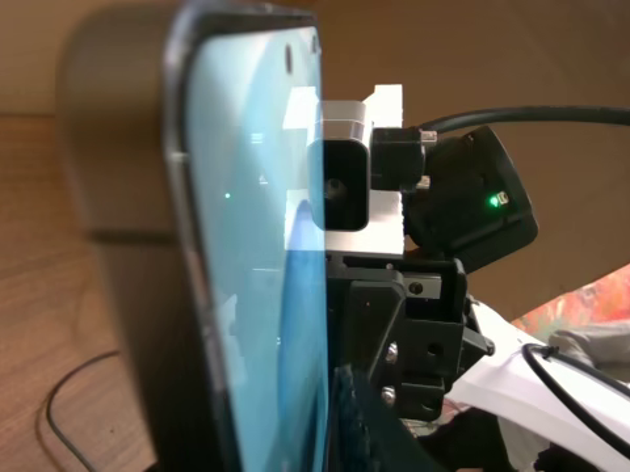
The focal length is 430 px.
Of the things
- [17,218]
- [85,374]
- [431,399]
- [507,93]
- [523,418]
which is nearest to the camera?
[431,399]

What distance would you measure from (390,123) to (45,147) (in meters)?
0.640

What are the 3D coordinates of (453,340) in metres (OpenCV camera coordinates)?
(0.059, 0.044, 0.182)

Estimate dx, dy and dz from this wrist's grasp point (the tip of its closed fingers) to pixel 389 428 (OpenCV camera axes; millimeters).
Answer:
(14, -4, -29)

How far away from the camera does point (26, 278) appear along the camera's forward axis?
0.489 metres

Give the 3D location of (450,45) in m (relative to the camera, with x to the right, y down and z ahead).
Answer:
(0.253, -0.356, 0.794)

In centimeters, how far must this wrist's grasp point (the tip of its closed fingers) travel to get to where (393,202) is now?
10.1

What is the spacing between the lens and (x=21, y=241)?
50.9 cm

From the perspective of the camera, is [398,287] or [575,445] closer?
[398,287]

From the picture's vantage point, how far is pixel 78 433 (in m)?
0.437

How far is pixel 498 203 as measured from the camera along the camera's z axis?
212mm

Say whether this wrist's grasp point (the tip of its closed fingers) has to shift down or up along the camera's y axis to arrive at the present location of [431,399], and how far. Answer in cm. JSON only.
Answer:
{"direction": "down", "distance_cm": 3.5}

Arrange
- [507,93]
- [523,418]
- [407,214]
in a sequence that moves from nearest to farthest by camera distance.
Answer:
1. [407,214]
2. [523,418]
3. [507,93]

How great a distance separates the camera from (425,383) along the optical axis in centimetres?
18.0

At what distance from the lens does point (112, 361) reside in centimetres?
51.1

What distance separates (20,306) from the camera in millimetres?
465

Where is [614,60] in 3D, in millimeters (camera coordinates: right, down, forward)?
(500, -292, 712)

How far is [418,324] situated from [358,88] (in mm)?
764

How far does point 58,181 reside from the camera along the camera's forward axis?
23.76 inches

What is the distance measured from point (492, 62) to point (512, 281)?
0.433 m

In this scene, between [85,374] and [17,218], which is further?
[17,218]

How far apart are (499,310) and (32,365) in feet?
2.732

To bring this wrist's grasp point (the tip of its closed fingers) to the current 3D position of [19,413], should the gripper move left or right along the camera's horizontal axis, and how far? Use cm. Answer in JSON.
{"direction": "left", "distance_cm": 28.6}

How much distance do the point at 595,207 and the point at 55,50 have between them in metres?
0.929

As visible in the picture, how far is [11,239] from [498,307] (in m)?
0.867

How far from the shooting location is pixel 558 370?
0.286 meters

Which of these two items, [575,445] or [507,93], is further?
[507,93]
